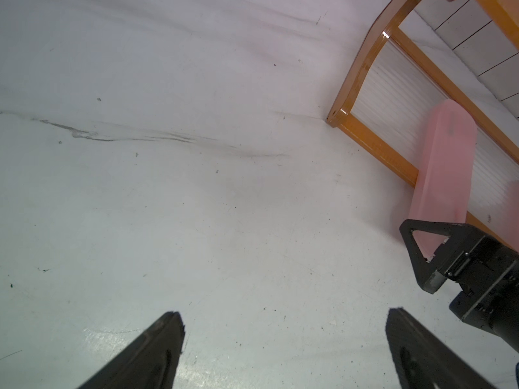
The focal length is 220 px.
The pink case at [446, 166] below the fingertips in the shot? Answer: no
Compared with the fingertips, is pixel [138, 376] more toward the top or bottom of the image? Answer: bottom
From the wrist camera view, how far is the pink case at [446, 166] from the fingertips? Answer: 28.8 centimetres
